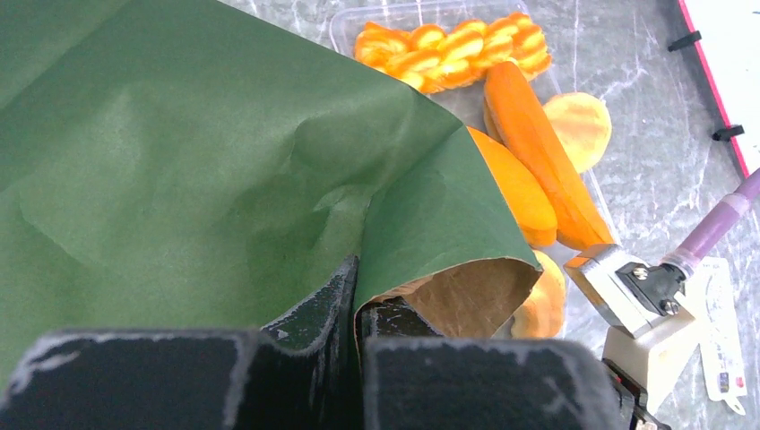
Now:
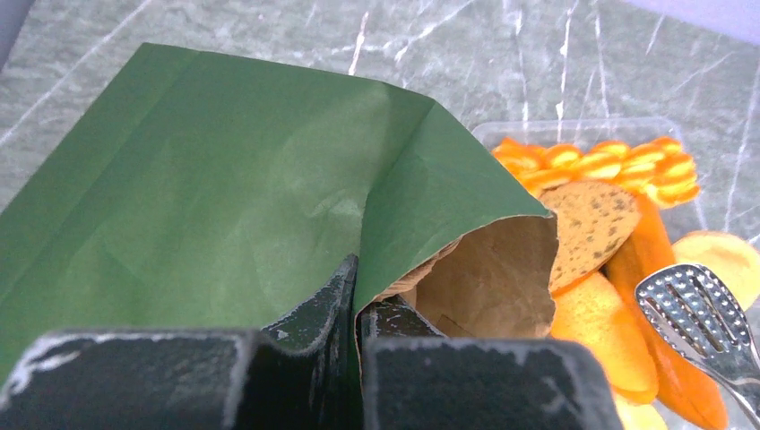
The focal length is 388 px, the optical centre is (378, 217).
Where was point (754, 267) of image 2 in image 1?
[602, 117]
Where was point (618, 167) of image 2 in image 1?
[481, 42]
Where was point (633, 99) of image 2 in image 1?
out of view
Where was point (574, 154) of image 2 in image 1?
[439, 33]
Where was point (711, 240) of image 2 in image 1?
[567, 100]
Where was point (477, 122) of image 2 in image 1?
[334, 12]
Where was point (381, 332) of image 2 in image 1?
on the gripper
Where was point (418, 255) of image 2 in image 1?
moved
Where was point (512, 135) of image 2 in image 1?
[374, 20]
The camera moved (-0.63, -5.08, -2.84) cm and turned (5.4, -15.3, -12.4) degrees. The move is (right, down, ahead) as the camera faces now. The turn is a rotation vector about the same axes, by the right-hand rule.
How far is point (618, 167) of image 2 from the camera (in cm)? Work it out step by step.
Match in image 1: (481, 42)
Lens distortion: small
Without the rotation = (481, 42) rotated by (-5.4, 15.3, 12.4) degrees = (633, 105)
Disparity in y = 105 - 167 = -62 px
Pixels from centre = 105 - 217 = -112 px
Depth = (focal length * move down - pixels from centre * move ahead) / disparity = (388 * (-5.08) - (-112) * (-2.84)) / (-62) = (-1971.04 - 318.08) / (-62) = -2289.12 / (-62) = 36.9 cm
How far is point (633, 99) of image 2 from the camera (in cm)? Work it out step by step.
Match in image 1: out of view, so can't triangulate
Depth: about 43.0 cm
